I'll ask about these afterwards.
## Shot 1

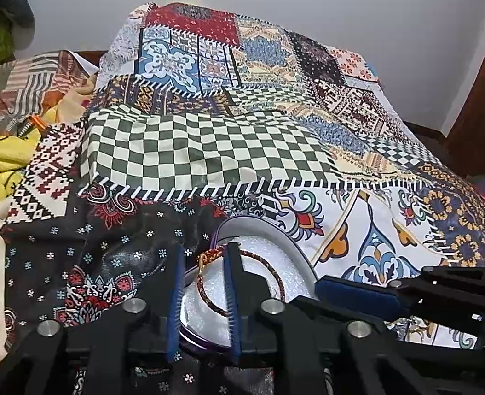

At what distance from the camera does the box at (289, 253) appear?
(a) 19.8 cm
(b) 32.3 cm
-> a
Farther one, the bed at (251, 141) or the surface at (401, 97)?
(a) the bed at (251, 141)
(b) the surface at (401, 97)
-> b
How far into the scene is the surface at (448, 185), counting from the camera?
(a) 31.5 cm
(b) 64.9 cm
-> a
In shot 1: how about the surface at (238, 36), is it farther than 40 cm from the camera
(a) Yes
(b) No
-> a
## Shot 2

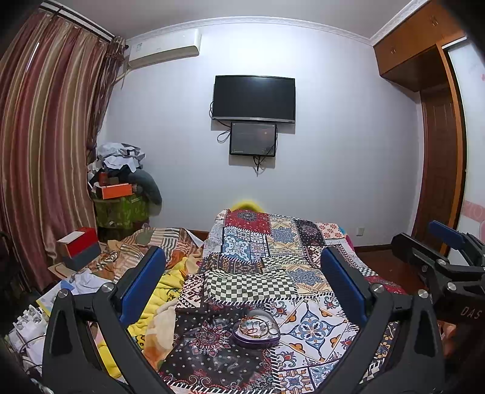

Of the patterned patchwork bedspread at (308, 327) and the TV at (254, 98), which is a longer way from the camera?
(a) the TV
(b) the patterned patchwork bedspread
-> a
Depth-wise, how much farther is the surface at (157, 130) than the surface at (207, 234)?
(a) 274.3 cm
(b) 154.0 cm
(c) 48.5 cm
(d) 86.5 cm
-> c
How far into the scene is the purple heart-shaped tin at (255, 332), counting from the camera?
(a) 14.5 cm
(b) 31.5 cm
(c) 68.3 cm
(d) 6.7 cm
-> b
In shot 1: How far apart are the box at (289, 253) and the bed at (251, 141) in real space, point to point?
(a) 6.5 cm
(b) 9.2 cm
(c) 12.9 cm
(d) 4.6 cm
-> c
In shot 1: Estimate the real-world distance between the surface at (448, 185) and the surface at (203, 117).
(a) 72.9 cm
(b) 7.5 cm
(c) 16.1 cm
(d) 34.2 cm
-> d
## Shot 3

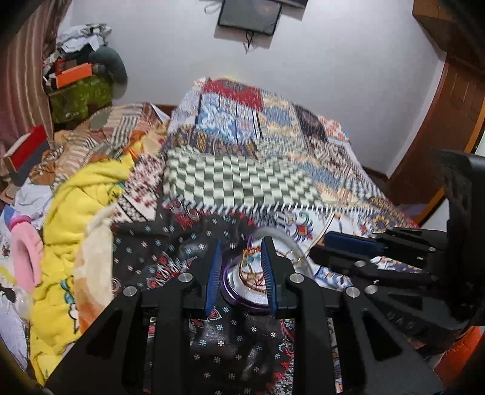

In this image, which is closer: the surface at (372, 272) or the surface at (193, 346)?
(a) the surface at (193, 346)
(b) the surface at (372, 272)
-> b
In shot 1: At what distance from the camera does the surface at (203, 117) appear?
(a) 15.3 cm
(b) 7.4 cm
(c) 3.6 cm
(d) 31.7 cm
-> d
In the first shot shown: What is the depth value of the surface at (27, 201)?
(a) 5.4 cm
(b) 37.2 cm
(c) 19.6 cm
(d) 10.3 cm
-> c
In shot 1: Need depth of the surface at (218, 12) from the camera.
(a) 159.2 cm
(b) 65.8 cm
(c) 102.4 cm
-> b
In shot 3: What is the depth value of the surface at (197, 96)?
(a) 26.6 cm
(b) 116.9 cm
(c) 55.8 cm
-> c
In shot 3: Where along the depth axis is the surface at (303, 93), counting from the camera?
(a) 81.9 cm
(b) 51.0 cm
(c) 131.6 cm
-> c
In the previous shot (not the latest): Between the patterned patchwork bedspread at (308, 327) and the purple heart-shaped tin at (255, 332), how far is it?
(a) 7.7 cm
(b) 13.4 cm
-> b
